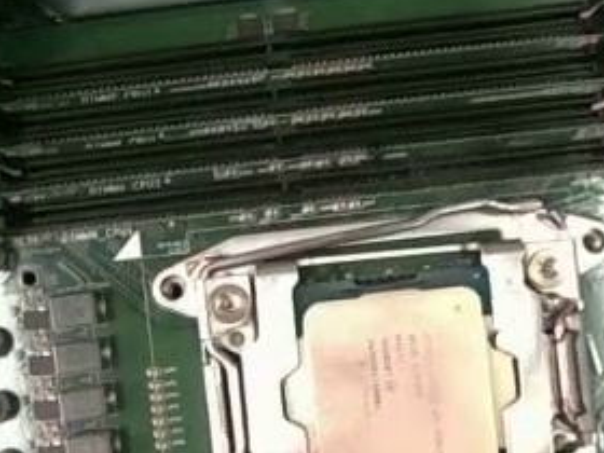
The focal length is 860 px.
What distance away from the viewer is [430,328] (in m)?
0.182

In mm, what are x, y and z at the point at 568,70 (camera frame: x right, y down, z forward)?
(58, -34, 192)

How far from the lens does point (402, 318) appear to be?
0.182 meters

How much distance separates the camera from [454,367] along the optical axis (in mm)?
181

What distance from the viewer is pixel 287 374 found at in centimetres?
18.2

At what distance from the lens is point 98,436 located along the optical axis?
0.180 metres

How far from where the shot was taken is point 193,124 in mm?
193

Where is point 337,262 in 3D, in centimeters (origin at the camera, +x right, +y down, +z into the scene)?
(0.8, 0.8, 18.7)

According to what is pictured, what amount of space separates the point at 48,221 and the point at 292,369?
0.208 feet

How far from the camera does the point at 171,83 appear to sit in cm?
19.4

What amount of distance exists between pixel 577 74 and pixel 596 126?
0.012 m

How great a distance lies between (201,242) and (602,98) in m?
0.093

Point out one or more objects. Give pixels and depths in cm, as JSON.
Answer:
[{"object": "socket", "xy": [231, 408], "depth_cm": 18.3}]

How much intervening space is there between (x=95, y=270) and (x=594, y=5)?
12.3cm

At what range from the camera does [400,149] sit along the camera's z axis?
193 mm
